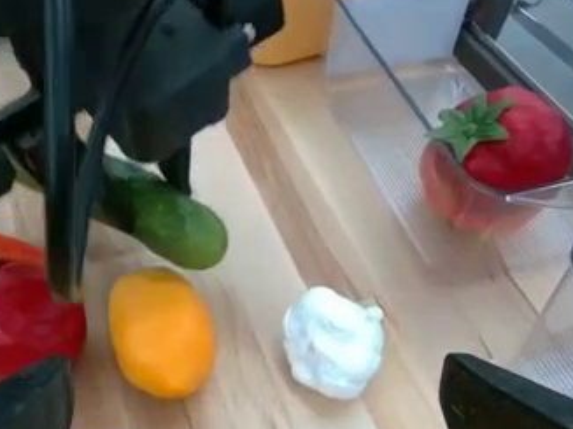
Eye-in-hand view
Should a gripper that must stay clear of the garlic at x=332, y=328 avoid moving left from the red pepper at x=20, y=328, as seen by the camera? no
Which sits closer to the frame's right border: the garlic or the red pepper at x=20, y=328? the garlic
